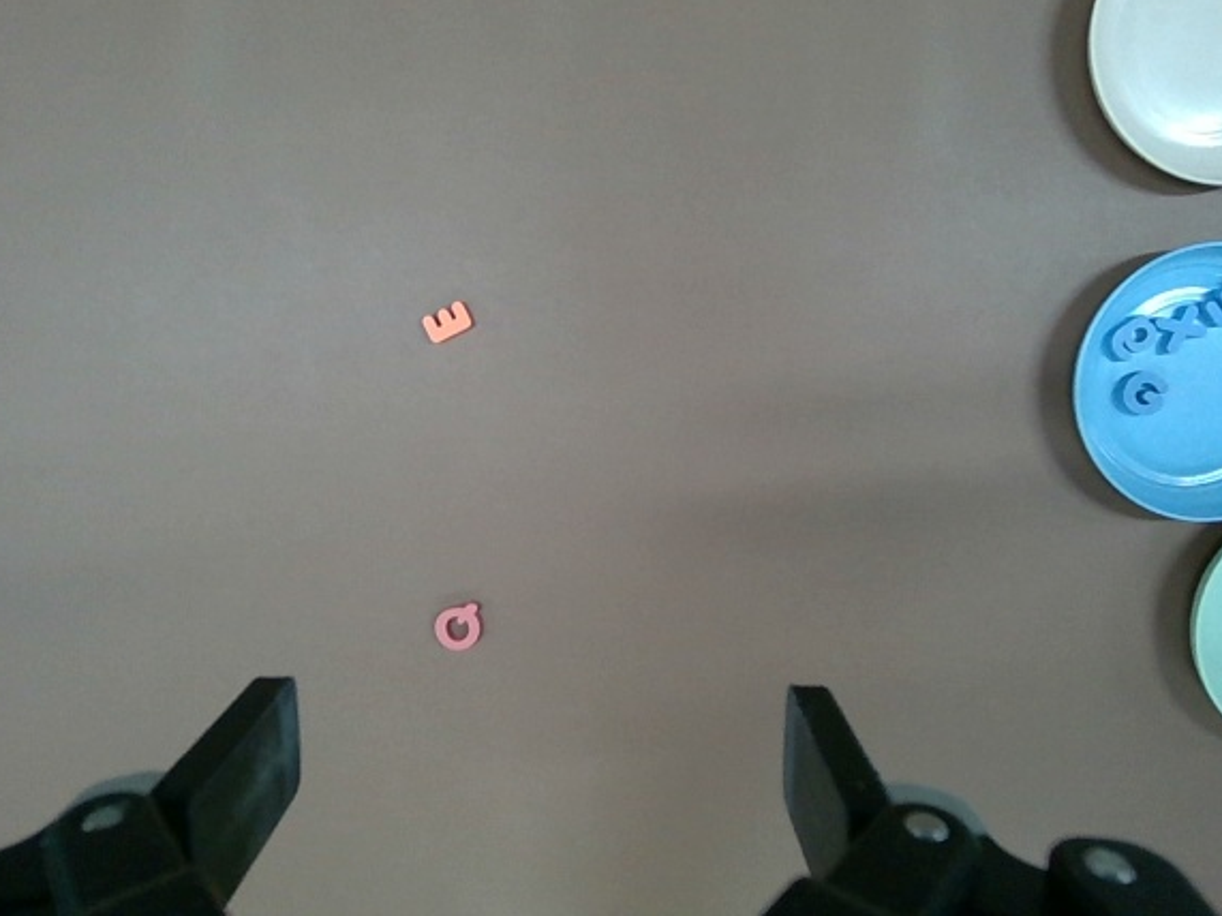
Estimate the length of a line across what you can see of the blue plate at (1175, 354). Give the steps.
Actual span ≈ 19.0 cm
Edges: (1173, 251), (1173, 516)
Span in the image = 516 − 251 = 265 px
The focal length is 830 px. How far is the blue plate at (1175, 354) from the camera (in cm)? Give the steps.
Depth = focal length × actual span ÷ span in the image = 830 × 19.0 ÷ 265 = 59.5 cm
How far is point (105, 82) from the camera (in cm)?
58.5
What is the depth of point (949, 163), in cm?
59.2
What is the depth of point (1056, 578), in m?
0.619
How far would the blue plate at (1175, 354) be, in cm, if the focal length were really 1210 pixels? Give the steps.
Depth = focal length × actual span ÷ span in the image = 1210 × 19.0 ÷ 265 = 86.8 cm
